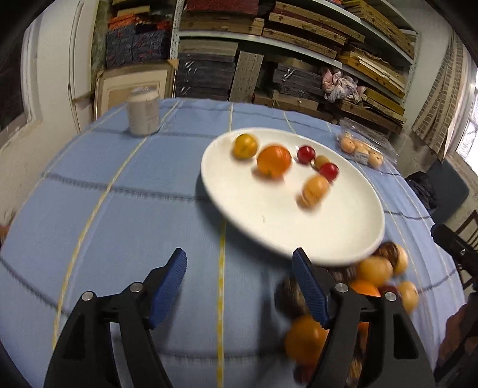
**Question:** Which is at less depth: the yellow-orange fruit seen at [245, 145] or the speckled tan fruit seen at [314, 189]?
**Answer:** The speckled tan fruit

**Question:** Is the speckled tan fruit seen at [314, 189] more than 12 mm wide, edge to edge? (yes/no)
**Answer:** Yes

**Question:** please estimate depth for the white oval plate
**Answer:** Approx. 188 mm

